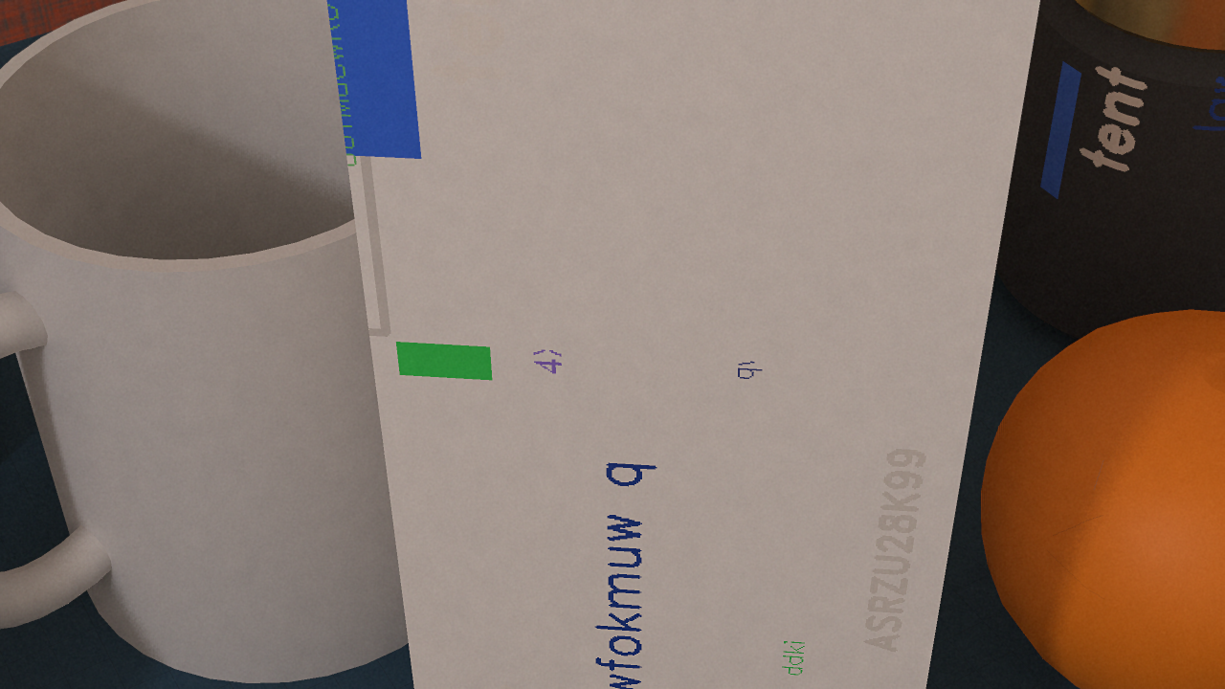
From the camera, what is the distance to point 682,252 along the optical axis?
0.22 metres

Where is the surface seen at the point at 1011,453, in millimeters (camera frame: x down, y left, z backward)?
(19, -69, -325)

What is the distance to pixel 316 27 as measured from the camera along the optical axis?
0.35 m

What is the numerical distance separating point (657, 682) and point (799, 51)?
0.11 metres

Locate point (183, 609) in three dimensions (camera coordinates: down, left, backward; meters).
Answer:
(0.048, 0.078, -0.338)

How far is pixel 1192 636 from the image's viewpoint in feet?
0.99

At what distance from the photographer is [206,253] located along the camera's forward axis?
38.1 cm

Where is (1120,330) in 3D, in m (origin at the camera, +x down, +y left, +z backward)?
(-0.002, -0.089, -0.328)

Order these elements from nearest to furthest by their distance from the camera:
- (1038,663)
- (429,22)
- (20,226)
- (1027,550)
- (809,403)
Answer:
1. (429,22)
2. (809,403)
3. (20,226)
4. (1027,550)
5. (1038,663)

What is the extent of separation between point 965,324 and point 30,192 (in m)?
0.19

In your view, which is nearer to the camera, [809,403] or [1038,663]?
[809,403]

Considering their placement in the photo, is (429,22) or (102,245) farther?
(102,245)

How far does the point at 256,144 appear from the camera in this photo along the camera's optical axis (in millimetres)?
368

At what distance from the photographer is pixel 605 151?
21.0cm

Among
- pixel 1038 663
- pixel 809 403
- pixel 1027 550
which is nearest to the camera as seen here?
pixel 809 403

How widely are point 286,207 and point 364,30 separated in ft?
0.59

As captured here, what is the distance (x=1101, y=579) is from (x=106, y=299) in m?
0.17

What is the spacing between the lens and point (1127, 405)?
310 millimetres

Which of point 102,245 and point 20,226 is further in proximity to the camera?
point 102,245

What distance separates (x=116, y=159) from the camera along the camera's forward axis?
0.36 meters

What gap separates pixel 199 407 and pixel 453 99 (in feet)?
0.37

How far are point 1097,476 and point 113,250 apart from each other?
19.1 cm

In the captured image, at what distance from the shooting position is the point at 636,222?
0.709 ft
